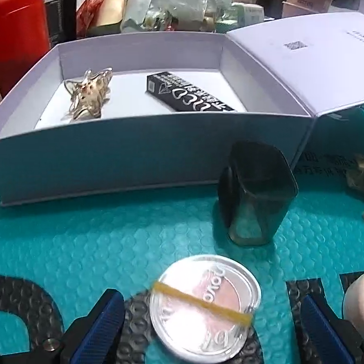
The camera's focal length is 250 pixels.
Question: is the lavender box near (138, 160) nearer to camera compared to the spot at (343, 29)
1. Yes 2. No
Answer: 1.

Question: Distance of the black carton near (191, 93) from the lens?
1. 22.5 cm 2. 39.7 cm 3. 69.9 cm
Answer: 1.

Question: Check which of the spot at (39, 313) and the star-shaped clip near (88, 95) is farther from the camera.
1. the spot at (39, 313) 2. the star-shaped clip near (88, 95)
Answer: 2.

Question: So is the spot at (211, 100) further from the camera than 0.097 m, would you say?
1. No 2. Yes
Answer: 2.

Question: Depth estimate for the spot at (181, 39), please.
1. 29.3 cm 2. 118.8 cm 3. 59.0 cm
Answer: 1.

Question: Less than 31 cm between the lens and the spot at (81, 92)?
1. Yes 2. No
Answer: 1.

